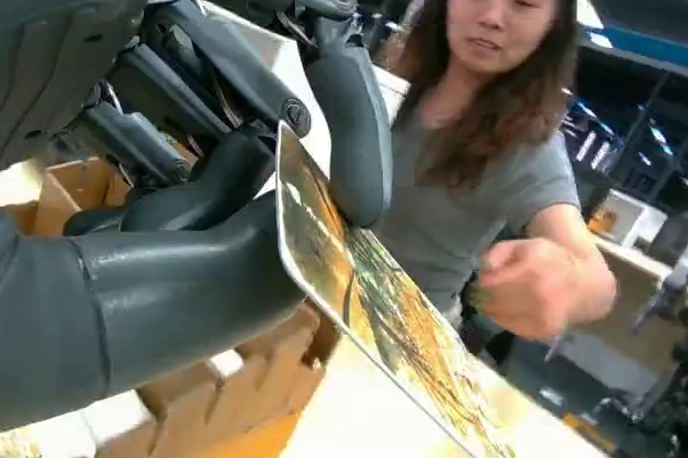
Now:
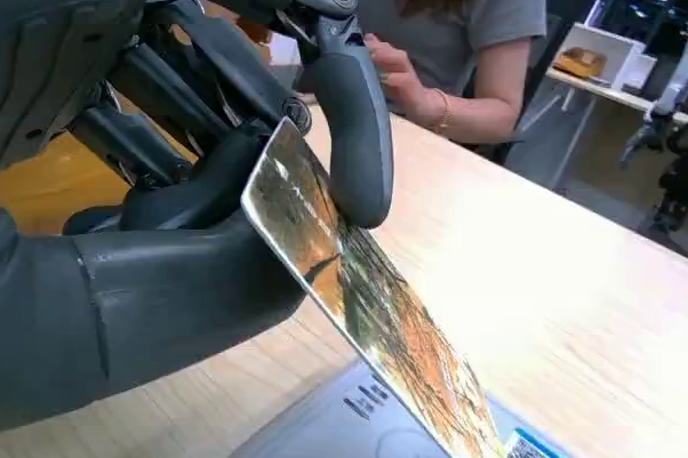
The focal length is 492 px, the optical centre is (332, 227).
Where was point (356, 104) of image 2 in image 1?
on the gripper
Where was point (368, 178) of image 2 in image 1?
moved
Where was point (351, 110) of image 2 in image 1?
on the gripper
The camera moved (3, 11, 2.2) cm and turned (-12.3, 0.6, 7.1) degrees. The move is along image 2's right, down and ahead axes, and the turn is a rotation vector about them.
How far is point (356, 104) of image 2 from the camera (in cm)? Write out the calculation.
In image 1: it moves with the camera, so can't triangulate
Depth by eye ~ 13.1 cm
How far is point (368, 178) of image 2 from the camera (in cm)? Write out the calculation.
In image 1: it moved, so can't triangulate
Depth by eye ~ 12.8 cm
